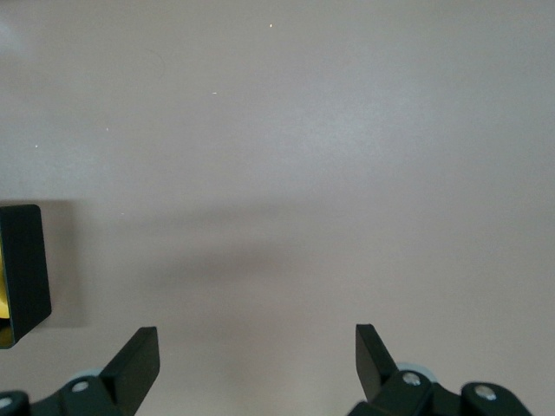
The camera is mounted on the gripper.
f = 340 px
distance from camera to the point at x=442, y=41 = 559 millimeters
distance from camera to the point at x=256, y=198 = 611 millimeters
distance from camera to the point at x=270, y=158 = 599 millimeters
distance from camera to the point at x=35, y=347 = 675 millimeters
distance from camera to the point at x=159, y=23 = 575 millimeters
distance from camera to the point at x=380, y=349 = 124 millimeters
